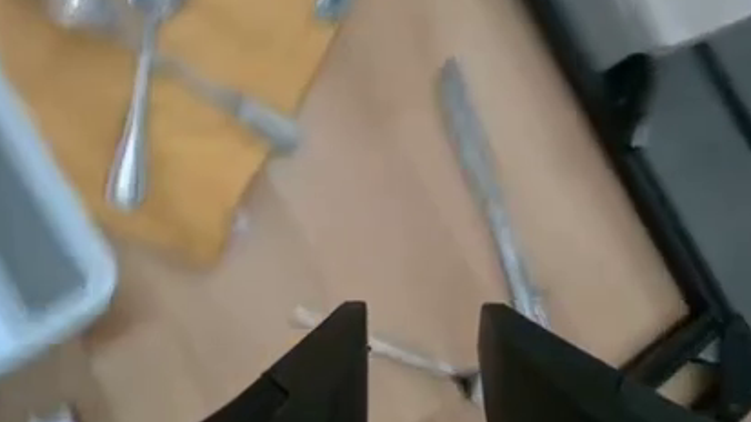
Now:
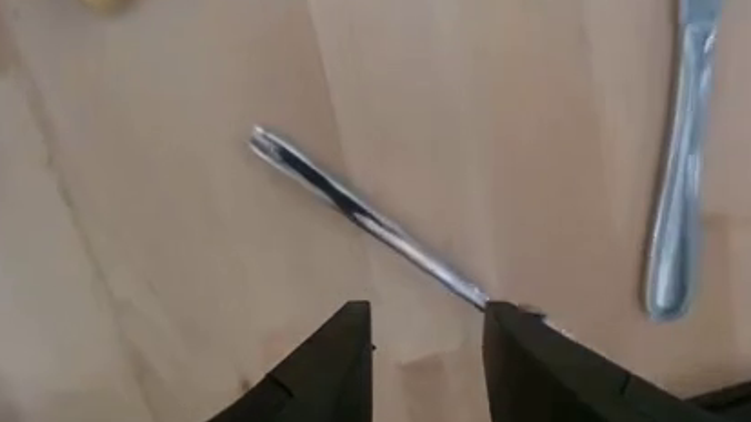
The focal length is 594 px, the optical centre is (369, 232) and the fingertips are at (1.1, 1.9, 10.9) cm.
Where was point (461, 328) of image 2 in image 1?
[438, 394]
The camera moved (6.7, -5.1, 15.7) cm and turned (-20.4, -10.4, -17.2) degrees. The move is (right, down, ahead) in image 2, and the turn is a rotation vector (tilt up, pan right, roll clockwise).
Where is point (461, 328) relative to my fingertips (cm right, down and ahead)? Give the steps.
Same point in image 1: (438, 394)
Lens distortion: small
Corrected for the turn = (438, 394) rotated by (20.4, 10.4, 17.2) degrees = (526, 212)
Disparity in y = 212 − 328 = -116 px
Pixels from centre = 212 − 232 = -20 px
Depth = (focal length × move down − pixels from centre × move ahead) / disparity = (594 × (-5.1) − (-20) × 15.7) / (-116) = (-3029.4 − (-314)) / (-116) = -2715.4 / (-116) = 23.4 cm
Right of the camera = (x − centre x) × depth / focal length = (461 − 369) × 23.4 / 594 = 3.6 cm
Down from the camera = (y − centre y) × depth / focal length = (328 − 232) × 23.4 / 594 = 3.8 cm
Offset = (right, down, depth) − fingertips = (3.6, 3.8, 23.4) − (1.1, 1.9, 10.9) = (2.5, 1.9, 12.5) cm
Is that point where the fingertips would close? no
